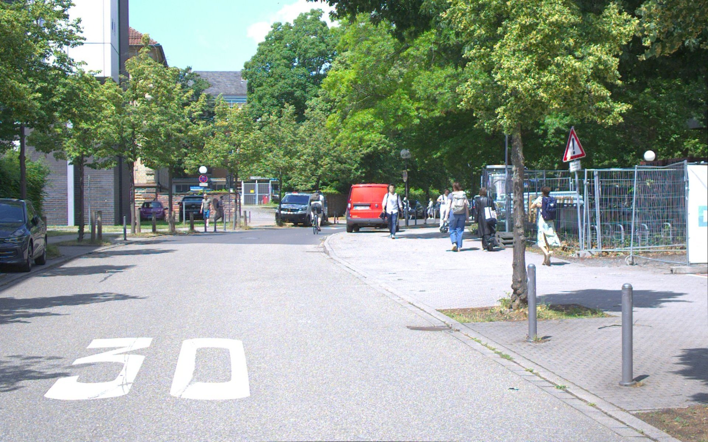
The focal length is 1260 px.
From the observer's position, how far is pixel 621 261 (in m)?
27.3

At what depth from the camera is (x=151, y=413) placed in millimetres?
8738

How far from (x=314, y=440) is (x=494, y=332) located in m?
6.45

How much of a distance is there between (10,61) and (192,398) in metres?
15.6

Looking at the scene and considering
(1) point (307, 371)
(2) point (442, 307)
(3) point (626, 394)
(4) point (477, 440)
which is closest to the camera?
(4) point (477, 440)

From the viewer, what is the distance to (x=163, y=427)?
8300 mm

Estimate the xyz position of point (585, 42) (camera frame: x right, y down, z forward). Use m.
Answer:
(2.74, -2.03, 14.84)

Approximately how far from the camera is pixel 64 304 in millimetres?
17914

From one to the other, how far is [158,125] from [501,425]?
128 ft

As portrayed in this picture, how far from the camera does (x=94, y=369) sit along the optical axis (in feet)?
35.7

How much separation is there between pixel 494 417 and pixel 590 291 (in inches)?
416

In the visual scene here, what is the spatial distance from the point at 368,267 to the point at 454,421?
58.3 feet

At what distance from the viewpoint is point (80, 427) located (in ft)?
26.8

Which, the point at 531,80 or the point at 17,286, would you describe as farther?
the point at 17,286

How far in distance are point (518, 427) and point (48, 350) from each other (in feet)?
18.9

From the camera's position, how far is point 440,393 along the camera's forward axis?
9.90m

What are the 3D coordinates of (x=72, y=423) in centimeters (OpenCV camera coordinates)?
(-184, 135, 831)

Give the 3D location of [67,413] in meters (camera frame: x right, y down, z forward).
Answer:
(-1.92, 1.33, 8.55)

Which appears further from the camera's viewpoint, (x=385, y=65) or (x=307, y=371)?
(x=385, y=65)

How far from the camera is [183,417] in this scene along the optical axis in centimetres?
856

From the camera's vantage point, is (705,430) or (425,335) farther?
(425,335)

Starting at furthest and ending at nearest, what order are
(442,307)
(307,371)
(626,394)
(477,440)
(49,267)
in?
(49,267), (442,307), (307,371), (626,394), (477,440)

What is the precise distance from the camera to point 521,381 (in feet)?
35.2
